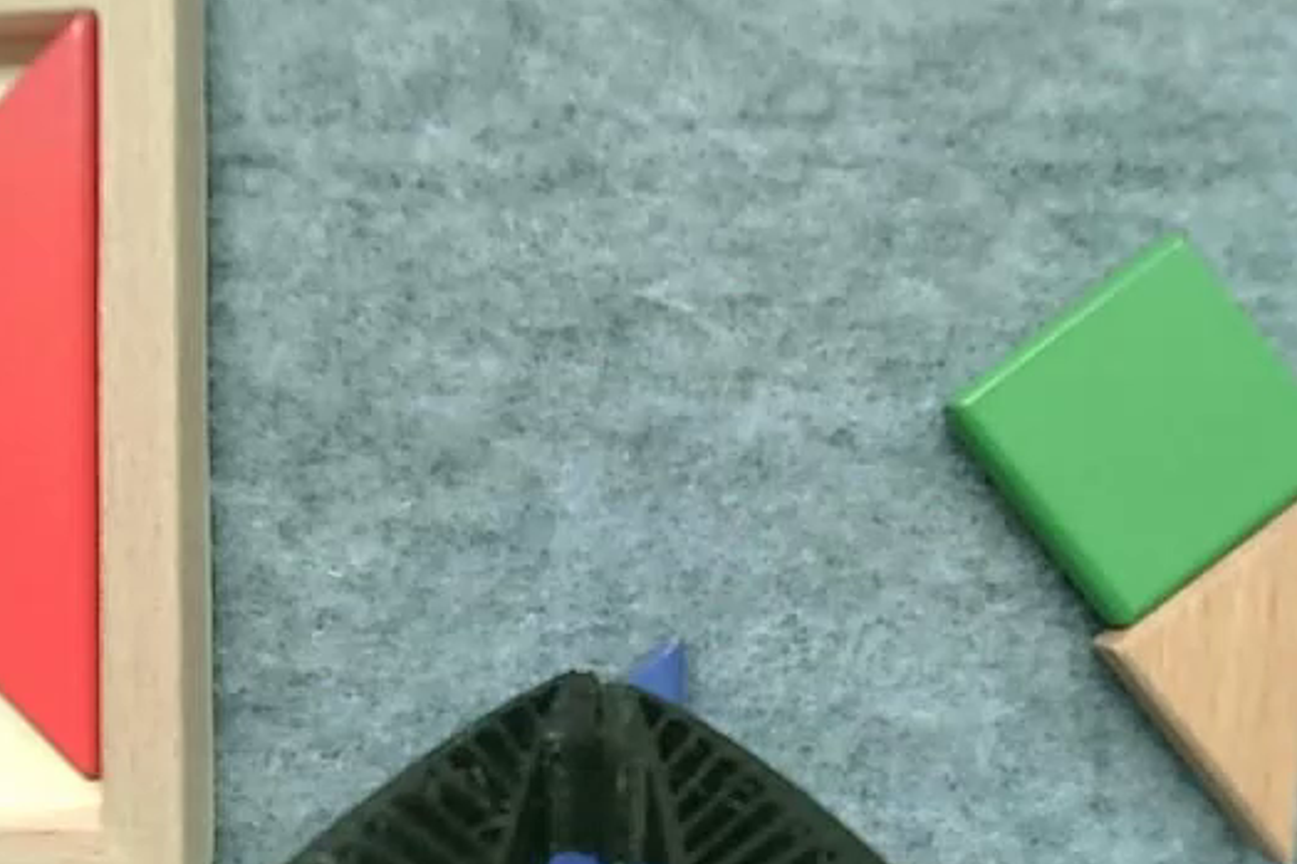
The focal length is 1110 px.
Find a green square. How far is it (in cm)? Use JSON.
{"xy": [1147, 432], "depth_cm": 13.5}
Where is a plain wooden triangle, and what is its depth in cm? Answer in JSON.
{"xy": [1219, 662], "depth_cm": 13.5}
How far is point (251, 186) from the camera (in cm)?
14.7
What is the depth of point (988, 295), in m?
0.144
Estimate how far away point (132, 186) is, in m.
0.137
